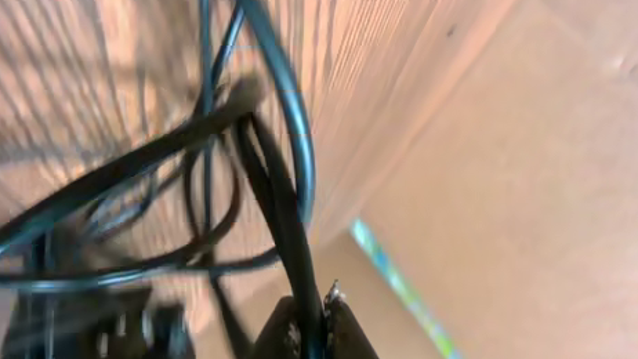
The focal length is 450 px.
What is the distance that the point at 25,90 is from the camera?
0.16 meters

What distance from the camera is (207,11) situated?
18.1 cm

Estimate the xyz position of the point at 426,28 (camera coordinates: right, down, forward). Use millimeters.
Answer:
(84, -119, 347)

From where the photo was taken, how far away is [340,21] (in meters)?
0.26

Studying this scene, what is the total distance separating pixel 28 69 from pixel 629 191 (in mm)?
522

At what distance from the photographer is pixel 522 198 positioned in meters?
0.59

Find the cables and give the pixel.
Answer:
(278,211)

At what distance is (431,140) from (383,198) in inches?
9.56

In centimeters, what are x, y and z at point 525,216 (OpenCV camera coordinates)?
(27.5, 4.8, 59.8)

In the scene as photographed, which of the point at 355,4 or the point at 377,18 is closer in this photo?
the point at 355,4

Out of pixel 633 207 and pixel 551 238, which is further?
pixel 551 238

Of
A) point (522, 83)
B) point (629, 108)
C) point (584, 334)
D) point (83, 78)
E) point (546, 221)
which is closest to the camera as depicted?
point (83, 78)

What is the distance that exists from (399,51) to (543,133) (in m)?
0.25

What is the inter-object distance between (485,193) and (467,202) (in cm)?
4.8

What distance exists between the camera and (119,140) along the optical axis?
22.0cm

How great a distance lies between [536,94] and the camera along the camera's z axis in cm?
48.6

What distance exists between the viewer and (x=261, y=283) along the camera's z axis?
93.7cm

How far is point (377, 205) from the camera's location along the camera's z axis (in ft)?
3.06
